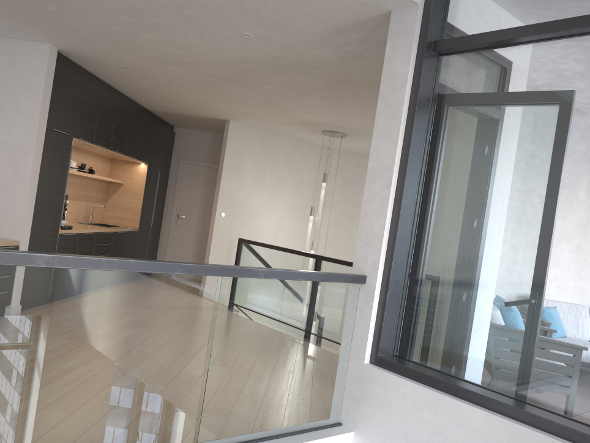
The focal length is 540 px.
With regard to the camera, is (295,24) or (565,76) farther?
(295,24)

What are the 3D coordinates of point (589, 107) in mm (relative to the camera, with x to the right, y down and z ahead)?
(1376, -532, 2554)

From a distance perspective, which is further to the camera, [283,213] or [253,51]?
[283,213]

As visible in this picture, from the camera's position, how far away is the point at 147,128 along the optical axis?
834 centimetres

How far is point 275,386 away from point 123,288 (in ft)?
3.43

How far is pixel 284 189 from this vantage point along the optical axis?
29.7ft

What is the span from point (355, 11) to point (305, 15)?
36 centimetres

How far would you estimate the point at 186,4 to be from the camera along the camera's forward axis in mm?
3693

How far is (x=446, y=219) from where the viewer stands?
3048mm

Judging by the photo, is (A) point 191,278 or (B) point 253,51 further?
(B) point 253,51

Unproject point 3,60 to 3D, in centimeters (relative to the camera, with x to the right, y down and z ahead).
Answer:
(-287, -158, 530)

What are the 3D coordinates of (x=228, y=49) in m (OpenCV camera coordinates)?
(-0.56, -1.45, 4.58)

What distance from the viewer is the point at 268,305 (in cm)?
275

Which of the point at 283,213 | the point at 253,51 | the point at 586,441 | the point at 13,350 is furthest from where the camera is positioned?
the point at 283,213

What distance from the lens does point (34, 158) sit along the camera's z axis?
530cm

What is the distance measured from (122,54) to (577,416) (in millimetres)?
4775

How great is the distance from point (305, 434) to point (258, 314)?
0.80 metres

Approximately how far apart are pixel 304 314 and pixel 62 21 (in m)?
3.33

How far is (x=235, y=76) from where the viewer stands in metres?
5.49

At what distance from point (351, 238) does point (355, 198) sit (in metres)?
0.72

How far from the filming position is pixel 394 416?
296 cm

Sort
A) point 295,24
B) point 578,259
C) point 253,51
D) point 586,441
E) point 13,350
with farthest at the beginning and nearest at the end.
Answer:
1. point 253,51
2. point 295,24
3. point 578,259
4. point 586,441
5. point 13,350

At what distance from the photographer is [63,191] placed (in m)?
5.99
